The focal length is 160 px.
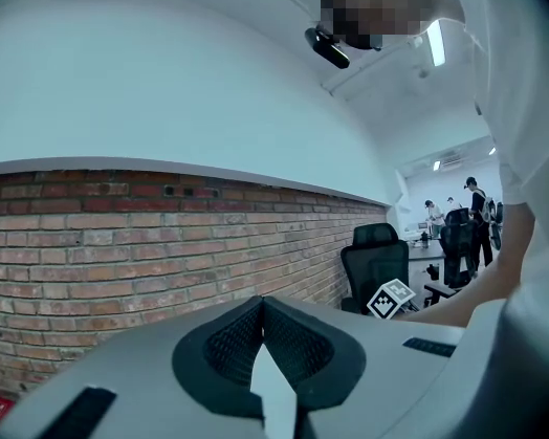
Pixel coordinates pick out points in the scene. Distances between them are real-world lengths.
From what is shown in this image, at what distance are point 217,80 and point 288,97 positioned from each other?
1.789ft

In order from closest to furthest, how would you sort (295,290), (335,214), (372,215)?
(295,290) → (335,214) → (372,215)

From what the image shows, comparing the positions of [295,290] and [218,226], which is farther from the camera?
[295,290]

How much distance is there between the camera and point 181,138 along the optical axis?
45.1 centimetres

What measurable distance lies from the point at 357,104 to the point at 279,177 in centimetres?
263.4

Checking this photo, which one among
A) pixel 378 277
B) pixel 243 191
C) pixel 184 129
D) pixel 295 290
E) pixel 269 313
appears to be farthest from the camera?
pixel 378 277

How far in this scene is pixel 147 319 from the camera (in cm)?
38.7

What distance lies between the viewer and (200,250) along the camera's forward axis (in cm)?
56.4

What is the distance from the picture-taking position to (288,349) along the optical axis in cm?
7.8

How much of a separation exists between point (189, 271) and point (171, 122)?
551 millimetres

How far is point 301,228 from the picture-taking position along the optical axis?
96.3 cm

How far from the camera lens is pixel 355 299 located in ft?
3.21

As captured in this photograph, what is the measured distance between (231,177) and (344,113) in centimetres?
192.4

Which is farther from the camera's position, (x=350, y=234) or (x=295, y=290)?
(x=350, y=234)

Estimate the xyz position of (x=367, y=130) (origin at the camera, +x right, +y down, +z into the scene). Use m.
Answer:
(1.689, -1.583, 2.444)

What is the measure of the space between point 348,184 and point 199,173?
1152 mm

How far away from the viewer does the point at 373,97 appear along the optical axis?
6.579 feet

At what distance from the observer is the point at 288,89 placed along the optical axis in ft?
3.22

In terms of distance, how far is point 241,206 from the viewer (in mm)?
720

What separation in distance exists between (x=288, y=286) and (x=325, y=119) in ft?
4.52

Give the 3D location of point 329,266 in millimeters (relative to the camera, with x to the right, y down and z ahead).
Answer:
(400, 339, 1099)

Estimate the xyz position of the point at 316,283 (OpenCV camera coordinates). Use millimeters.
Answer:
(279, 412, 976)

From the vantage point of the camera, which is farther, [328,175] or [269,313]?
[328,175]
